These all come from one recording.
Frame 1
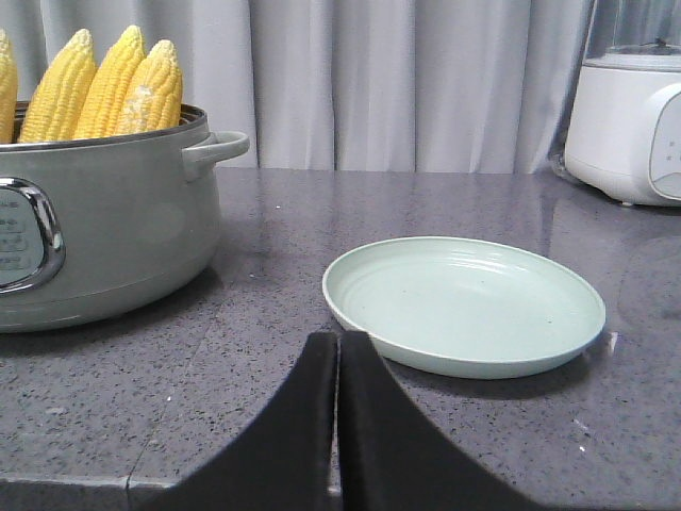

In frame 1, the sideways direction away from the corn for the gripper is right.
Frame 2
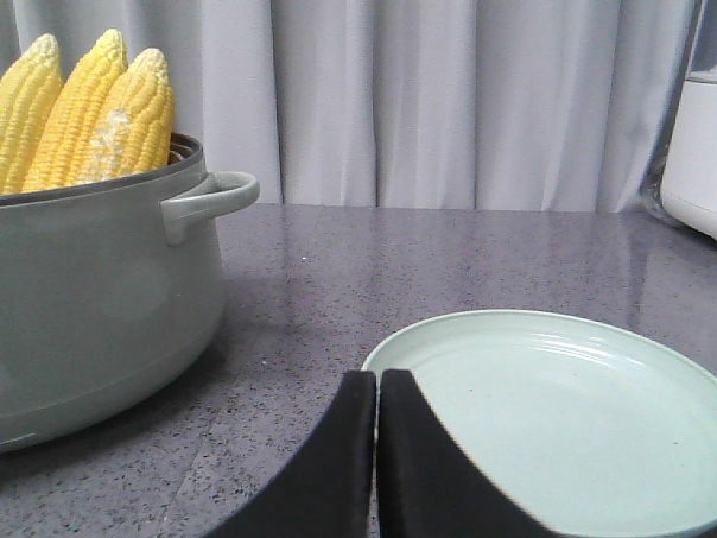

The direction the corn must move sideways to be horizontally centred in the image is right.
